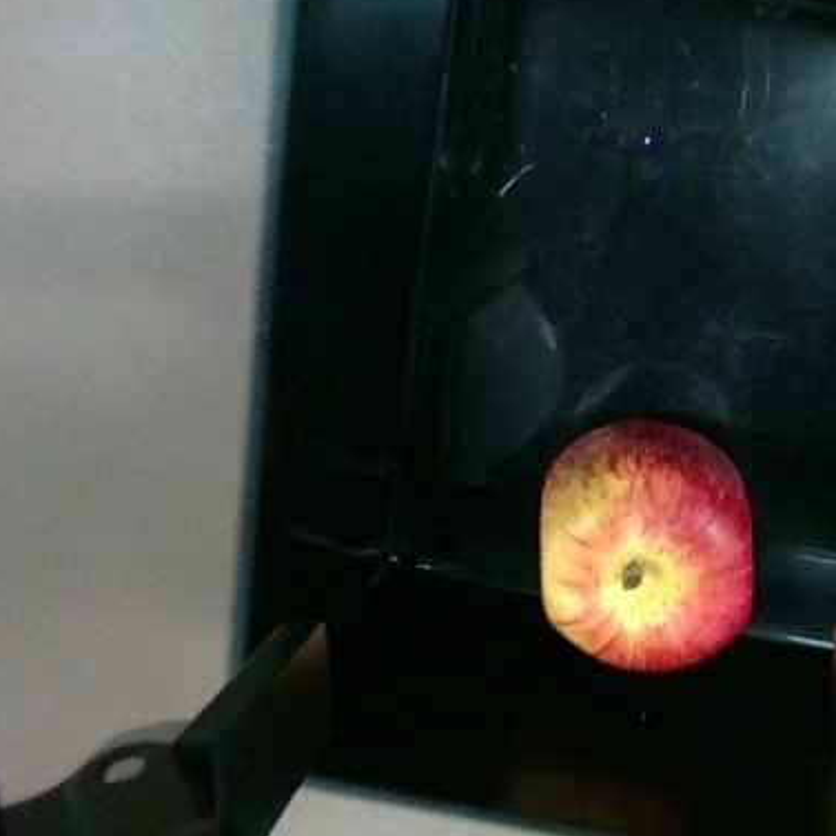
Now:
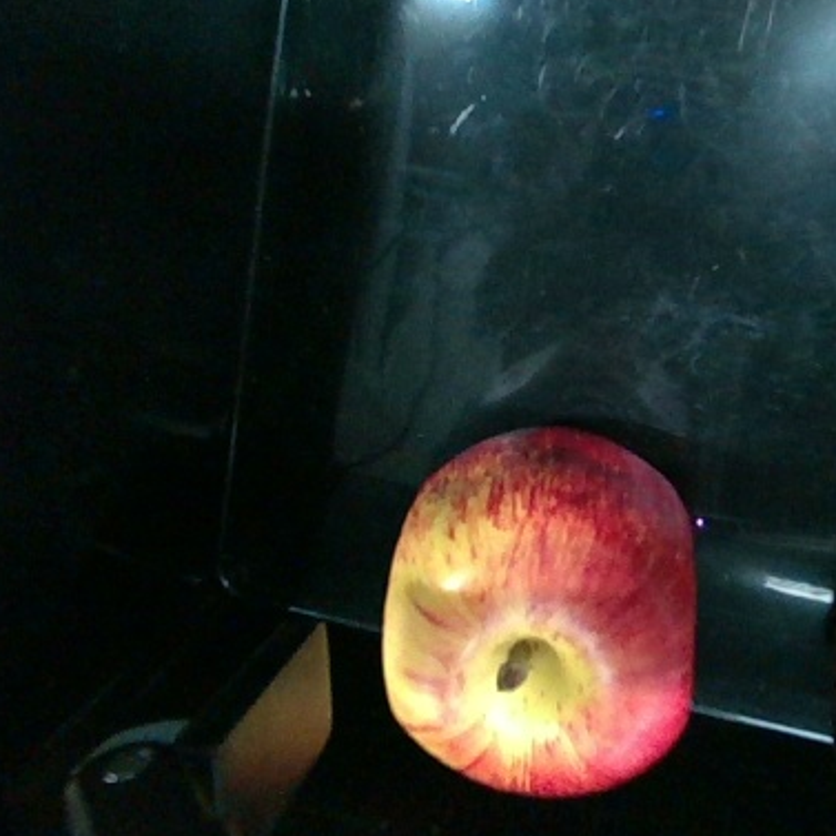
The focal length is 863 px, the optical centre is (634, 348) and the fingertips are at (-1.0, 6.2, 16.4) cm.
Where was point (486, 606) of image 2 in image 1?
[614, 530]
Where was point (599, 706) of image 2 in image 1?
[692, 597]
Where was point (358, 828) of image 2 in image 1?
[521, 705]
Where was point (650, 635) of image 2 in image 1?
[724, 544]
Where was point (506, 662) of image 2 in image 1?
[626, 572]
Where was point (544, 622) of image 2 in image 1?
[652, 540]
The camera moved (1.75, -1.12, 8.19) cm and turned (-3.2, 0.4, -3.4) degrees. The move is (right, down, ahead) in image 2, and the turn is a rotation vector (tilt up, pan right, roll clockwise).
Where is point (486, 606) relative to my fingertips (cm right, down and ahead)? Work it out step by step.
Same point in image 1: (614, 530)
Lens distortion: small
Without the rotation = (614, 530) rotated by (3.2, -0.4, 3.4) degrees = (599, 479)
Disparity in y = 479 - 606 = -127 px
Pixels from centre = 479 - 348 = 131 px
Depth = (focal length · move down - pixels from centre · move ahead) / disparity = (863 · (-1.12) - 131 · 8.19) / (-127) = (-966.56 - 1072.89) / (-127) = -2039.45 / (-127) = 16.1 cm
Right of the camera = (x - centre x) · depth / focal length = (486 - 634) · 16.1 / 863 = -2.8 cm
Down from the camera = (y - centre y) · depth / focal length = (606 - 348) · 16.1 / 863 = 4.8 cm
Offset = (right, down, depth) - fingertips = (-2.8, 4.8, 16.1) - (-1.0, 6.2, 16.4) = (-1.8, -1.4, -0.3) cm
Between the fingers? maybe
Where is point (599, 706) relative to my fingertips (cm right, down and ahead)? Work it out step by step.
Same point in image 1: (692, 597)
Lens distortion: small
Without the rotation = (692, 597) rotated by (3.2, -0.4, 3.4) degrees = (672, 548)
Disparity in y = 548 - 706 = -158 px
Pixels from centre = 548 - 348 = 200 px
Depth = (focal length · move down - pixels from centre · move ahead) / disparity = (863 · (-1.12) - 200 · 8.19) / (-158) = (-966.56 - 1638) / (-158) = -2604.56 / (-158) = 16.5 cm
Right of the camera = (x - centre x) · depth / focal length = (599 - 634) · 16.5 / 863 = -0.7 cm
Down from the camera = (y - centre y) · depth / focal length = (706 - 348) · 16.5 / 863 = 6.8 cm
Offset = (right, down, depth) - fingertips = (-0.7, 6.8, 16.5) - (-1.0, 6.2, 16.4) = (0.3, 0.6, 0.1) cm
Between the fingers? yes
